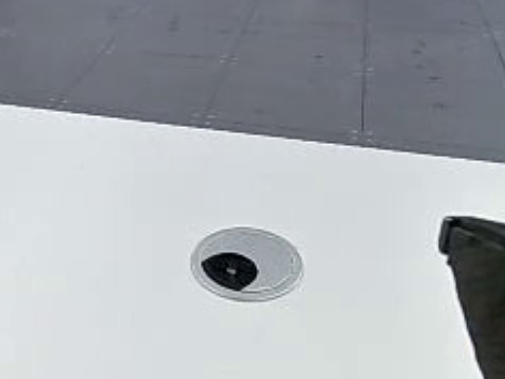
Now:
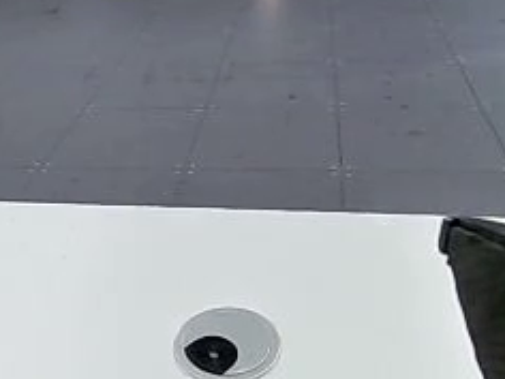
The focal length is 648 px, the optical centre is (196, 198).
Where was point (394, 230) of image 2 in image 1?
[429, 168]
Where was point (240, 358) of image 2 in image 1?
[259, 277]
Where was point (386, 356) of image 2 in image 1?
[411, 288]
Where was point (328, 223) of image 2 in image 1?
[359, 156]
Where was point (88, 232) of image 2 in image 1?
[108, 142]
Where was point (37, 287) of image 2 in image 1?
[52, 190]
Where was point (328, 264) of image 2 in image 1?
[357, 195]
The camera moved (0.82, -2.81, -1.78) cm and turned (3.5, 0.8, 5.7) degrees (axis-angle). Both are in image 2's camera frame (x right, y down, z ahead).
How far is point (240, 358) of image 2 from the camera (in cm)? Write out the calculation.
Same point in image 1: (259, 277)
Lens distortion: small
With the camera's turn undone = (259, 277) rotated by (-3.5, -0.8, -5.7) degrees = (260, 311)
Parallax in y = 311 - 358 = -47 px
Pixels from centre = 311 - 198 = 113 px
Depth = (focal length * move down - pixels from centre * move ahead) / parallax = (648 * (-2.81) - 113 * (-1.78)) / (-47) = (-1820.88 - (-201.14)) / (-47) = -1619.74 / (-47) = 34.5 cm
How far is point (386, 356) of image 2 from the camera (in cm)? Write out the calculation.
Same point in image 1: (411, 288)
Lens distortion: small
With the camera's turn undone = (411, 288) rotated by (-3.5, -0.8, -5.7) degrees = (413, 307)
Parallax in y = 307 - 356 = -49 px
Pixels from centre = 307 - 198 = 109 px
Depth = (focal length * move down - pixels from centre * move ahead) / parallax = (648 * (-2.81) - 109 * (-1.78)) / (-49) = (-1820.88 - (-194.02)) / (-49) = -1626.86 / (-49) = 33.2 cm
